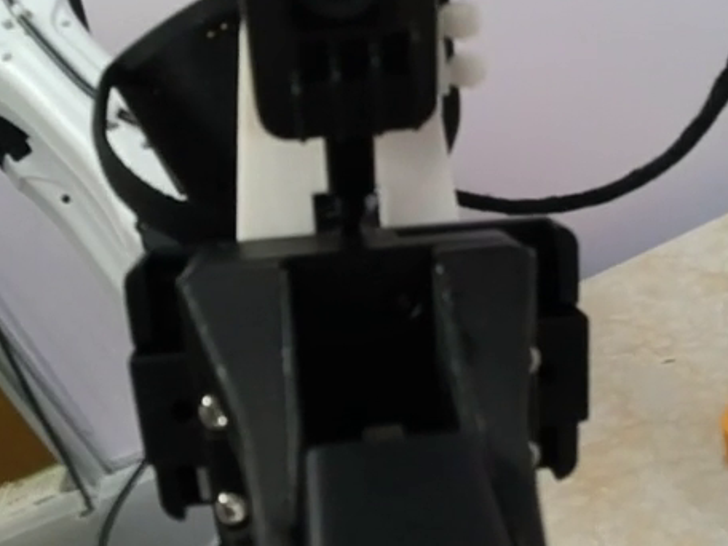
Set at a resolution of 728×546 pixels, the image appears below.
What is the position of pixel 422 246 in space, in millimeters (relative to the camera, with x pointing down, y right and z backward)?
(-5, 11, -159)

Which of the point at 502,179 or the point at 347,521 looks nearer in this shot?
the point at 347,521

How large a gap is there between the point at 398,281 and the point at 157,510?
60.5cm

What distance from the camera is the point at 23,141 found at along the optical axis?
1.455ft

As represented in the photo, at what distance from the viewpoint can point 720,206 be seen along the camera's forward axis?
0.736m

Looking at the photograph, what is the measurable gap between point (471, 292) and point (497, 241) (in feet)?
0.064

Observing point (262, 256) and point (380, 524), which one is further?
point (262, 256)

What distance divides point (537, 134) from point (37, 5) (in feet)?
1.448

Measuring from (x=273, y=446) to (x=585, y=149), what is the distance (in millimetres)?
637

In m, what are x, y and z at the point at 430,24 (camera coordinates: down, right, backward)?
(-0.045, 0.012, -0.145)

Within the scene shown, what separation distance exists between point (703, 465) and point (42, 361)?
1.843ft

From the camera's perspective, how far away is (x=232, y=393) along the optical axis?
12.6 centimetres

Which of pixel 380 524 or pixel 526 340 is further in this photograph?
pixel 526 340

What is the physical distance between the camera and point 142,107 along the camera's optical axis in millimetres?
236

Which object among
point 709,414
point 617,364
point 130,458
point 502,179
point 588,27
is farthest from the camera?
point 130,458

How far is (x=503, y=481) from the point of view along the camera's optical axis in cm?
11.1

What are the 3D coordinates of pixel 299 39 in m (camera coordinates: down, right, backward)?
(-0.042, -0.012, -0.143)

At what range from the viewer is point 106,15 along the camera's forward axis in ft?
1.970

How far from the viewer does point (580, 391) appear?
188mm

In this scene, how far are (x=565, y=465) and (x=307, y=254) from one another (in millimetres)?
86

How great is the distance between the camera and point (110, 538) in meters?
0.687

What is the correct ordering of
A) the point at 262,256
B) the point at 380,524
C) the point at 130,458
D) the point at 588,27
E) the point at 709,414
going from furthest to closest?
the point at 130,458 > the point at 588,27 > the point at 709,414 > the point at 262,256 > the point at 380,524

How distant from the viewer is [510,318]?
0.139 metres
